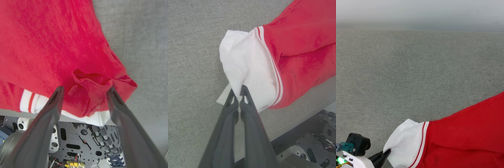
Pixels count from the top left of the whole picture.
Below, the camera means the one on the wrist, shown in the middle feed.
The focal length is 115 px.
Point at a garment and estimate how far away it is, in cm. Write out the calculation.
Pixel: (306, 46)
Edges: (283, 11), (317, 85)
Span in pixels = √((317 - 283)² + (85 - 11)²) = 81 px
Real span ≈ 15.9 cm
Depth = focal length · real span / span in pixels = 115 · 15.9 / 81 = 22.6 cm
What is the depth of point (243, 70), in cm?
15.1
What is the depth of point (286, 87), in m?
0.184
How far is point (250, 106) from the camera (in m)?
0.080
